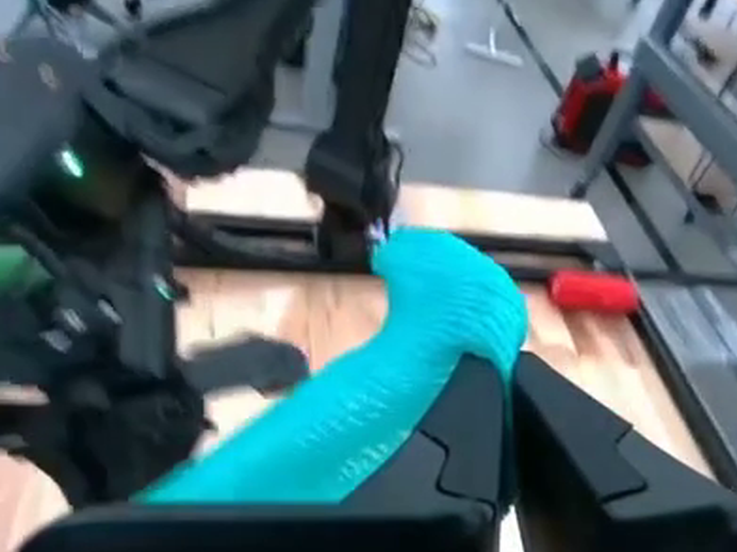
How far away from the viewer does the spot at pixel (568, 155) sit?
261.4 centimeters

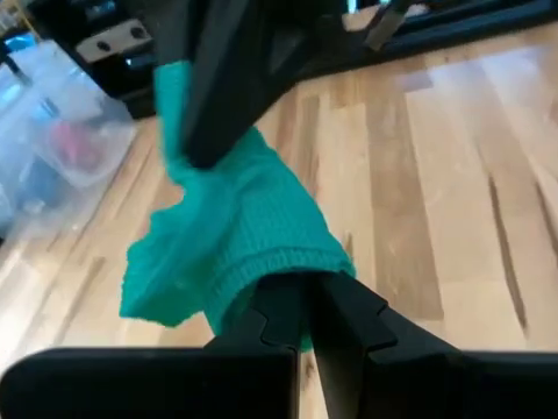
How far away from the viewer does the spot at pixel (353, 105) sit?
46.7 centimeters

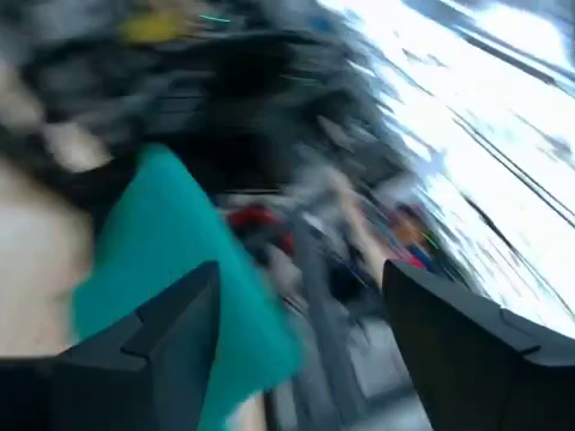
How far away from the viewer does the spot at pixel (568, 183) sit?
319.6 centimeters

